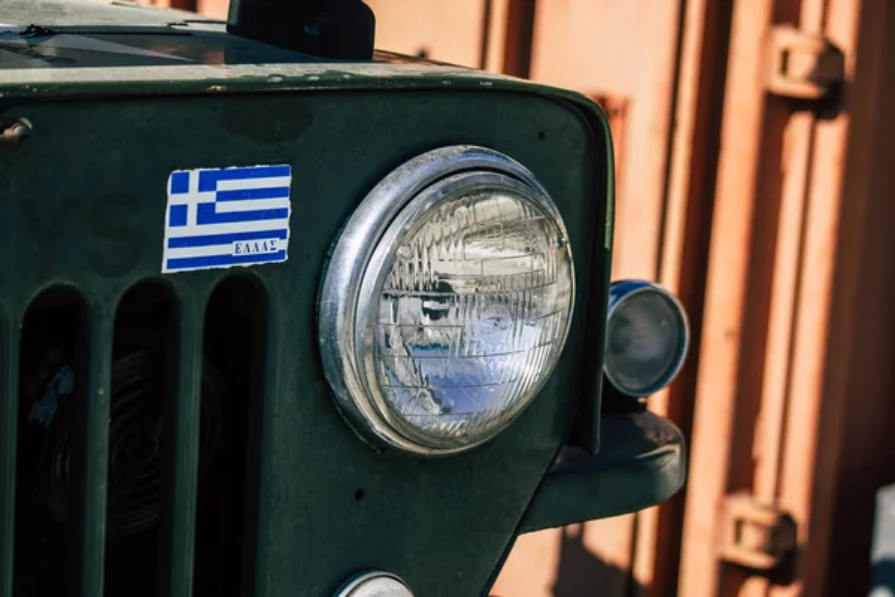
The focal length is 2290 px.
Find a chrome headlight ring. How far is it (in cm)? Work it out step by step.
Pixel: (375, 269)
Edge pixels: (366, 439), (473, 147)
Apparent size = sqrt((473 - 366)**2 + (439 - 147)**2) = 311 px
Real size ~ 20.1 cm
Distance from the camera = focal length * real size / apparent size = 2290 * 20.1 / 311 = 148.0 cm
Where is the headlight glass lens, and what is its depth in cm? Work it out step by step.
Pixel: (446, 302)
Edge pixels: (399, 448), (494, 152)
Apparent size = sqrt((494 - 399)**2 + (448 - 152)**2) = 311 px
Real size ~ 20.2 cm
Distance from the camera = focal length * real size / apparent size = 2290 * 20.2 / 311 = 148.7 cm
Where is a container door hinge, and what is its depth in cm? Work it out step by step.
Pixel: (757, 533)
Edge pixels: (724, 506), (789, 560)
Apparent size = sqrt((789 - 724)**2 + (560 - 506)**2) = 85 px
Real size ~ 9.5 cm
Distance from the camera = focal length * real size / apparent size = 2290 * 9.5 / 85 = 255.9 cm
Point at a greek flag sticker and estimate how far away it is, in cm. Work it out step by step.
Pixel: (227, 217)
Edge pixels: (164, 236), (288, 199)
Apparent size = sqrt((288 - 164)**2 + (236 - 199)**2) = 129 px
Real size ~ 8.0 cm
Distance from the camera = focal length * real size / apparent size = 2290 * 8.0 / 129 = 142.0 cm
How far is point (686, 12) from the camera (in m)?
2.507
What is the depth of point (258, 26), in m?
1.648
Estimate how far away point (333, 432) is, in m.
1.509
